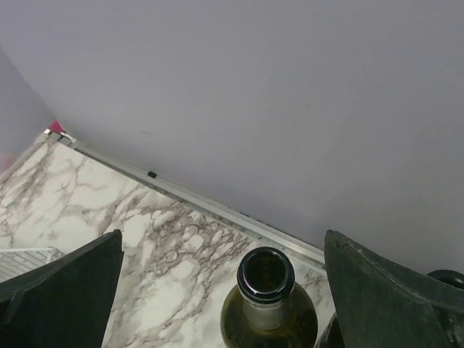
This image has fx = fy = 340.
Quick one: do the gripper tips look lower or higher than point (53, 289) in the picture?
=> higher
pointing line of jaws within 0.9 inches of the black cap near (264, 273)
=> no
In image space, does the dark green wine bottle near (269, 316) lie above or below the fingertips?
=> below
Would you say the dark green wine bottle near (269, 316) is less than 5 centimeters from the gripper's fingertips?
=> no
